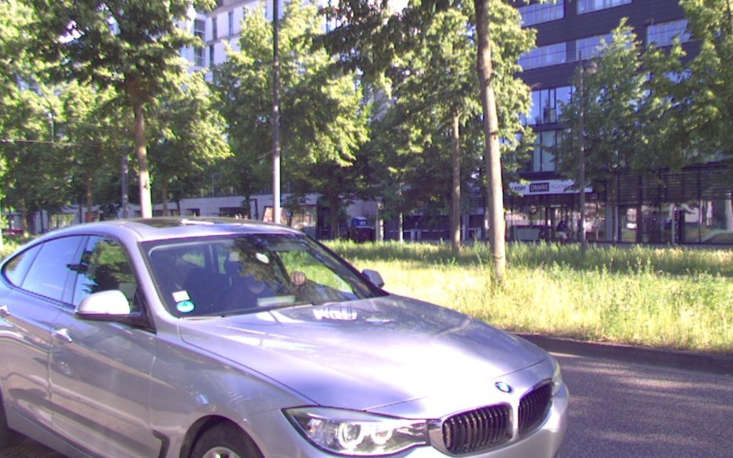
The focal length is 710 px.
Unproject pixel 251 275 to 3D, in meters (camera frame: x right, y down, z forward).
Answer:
(-0.73, 0.29, 4.74)

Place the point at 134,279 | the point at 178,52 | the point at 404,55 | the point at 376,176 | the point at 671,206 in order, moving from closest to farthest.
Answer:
the point at 134,279
the point at 404,55
the point at 178,52
the point at 376,176
the point at 671,206

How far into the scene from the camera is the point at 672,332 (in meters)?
7.29

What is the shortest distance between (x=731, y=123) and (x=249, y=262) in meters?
16.8

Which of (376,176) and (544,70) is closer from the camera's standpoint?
(376,176)

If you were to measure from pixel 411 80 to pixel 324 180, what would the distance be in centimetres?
2035

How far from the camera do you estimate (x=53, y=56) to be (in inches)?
664

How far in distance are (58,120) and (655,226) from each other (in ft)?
123

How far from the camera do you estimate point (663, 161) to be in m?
18.9

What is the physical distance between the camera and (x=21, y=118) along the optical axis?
2325 cm

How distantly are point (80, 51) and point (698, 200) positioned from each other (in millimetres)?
37299

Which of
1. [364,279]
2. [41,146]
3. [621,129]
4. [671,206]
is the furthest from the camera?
[41,146]

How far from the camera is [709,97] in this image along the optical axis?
16815 mm

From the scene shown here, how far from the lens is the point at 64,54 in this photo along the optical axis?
17.1m

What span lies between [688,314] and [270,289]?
5.27 meters

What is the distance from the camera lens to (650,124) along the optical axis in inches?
1285

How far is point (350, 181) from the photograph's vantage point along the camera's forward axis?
44.8m

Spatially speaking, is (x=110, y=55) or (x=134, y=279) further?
(x=110, y=55)

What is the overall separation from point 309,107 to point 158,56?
15.3 metres

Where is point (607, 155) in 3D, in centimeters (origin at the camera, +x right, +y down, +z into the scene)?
(1091, -323, 3129)

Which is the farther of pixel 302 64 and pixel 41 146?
pixel 41 146

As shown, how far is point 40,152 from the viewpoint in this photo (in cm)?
5268

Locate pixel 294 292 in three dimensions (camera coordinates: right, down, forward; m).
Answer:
(-0.46, 0.41, 4.82)
